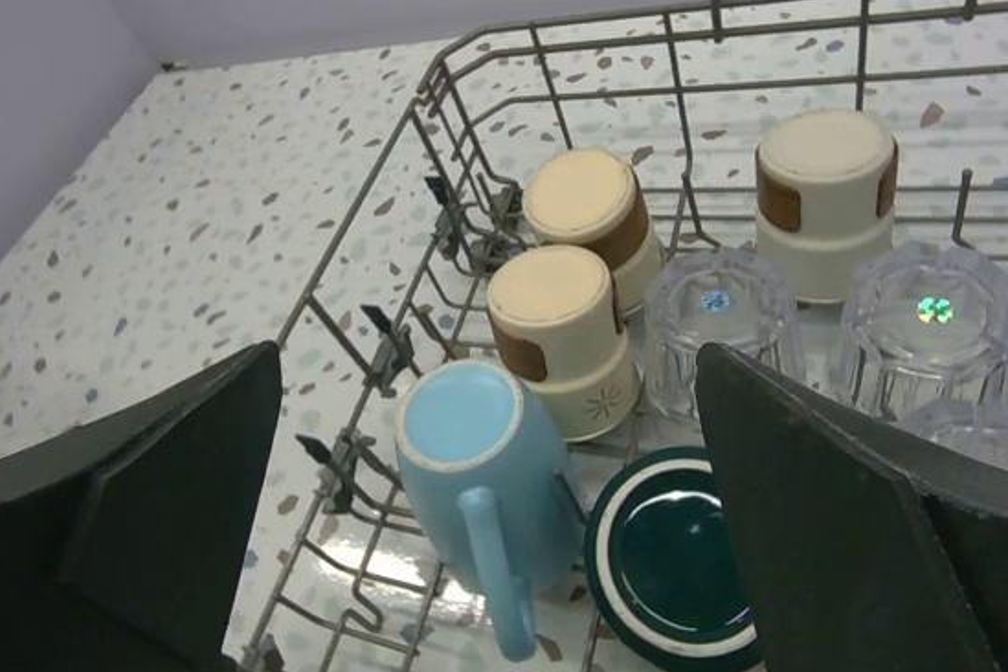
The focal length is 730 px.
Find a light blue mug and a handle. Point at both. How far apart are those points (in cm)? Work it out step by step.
Light blue mug: at (481, 447), depth ~ 29.5 cm
Handle: at (509, 603), depth ~ 29.2 cm
Offset in the image plane ~ 6.4 cm
Depth offset = 29.5 - 29.2 = 0.3 cm
Straight-line distance = sqrt(offset in the image plane**2 + depth offset**2) = sqrt(6.4**2 + 0.3**2) = 6.4 cm
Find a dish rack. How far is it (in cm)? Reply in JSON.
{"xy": [696, 215], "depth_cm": 51.1}
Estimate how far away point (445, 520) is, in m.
0.307
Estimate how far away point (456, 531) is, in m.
0.309
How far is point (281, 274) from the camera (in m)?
0.636
